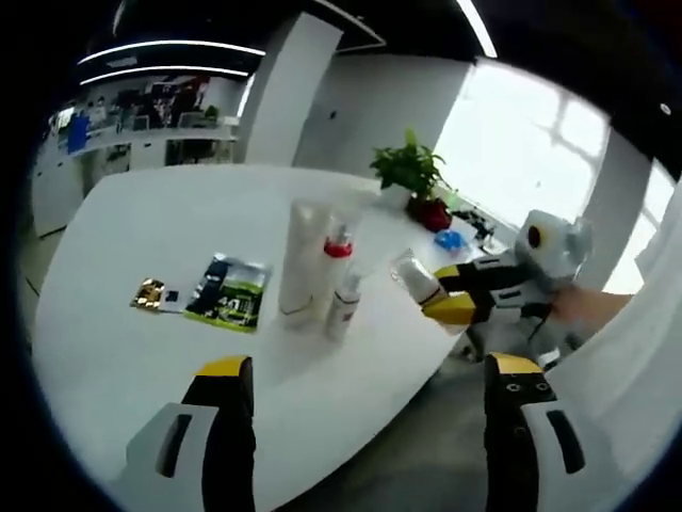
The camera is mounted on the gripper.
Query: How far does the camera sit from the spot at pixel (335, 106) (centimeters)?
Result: 269.2
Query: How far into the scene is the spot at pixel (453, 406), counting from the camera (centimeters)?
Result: 24.9
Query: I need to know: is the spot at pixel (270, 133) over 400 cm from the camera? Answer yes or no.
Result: no
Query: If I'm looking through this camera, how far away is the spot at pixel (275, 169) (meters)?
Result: 1.043
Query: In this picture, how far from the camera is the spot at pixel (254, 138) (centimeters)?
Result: 212.4
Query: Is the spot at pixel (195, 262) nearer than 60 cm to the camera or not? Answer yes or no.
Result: yes
